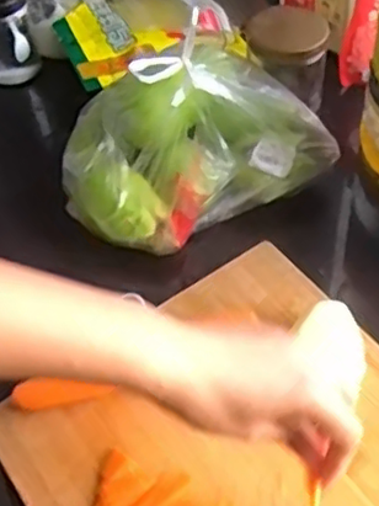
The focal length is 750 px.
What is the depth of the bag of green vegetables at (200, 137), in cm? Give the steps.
Endpoints: (70, 216), (281, 84)
Physical span ≈ 22.4 cm
Apparent span = √((281 − 70)² + (216 − 84)²) = 249 px
Depth = focal length × physical span ÷ apparent span = 750 × 22.4 ÷ 249 = 67.5 cm
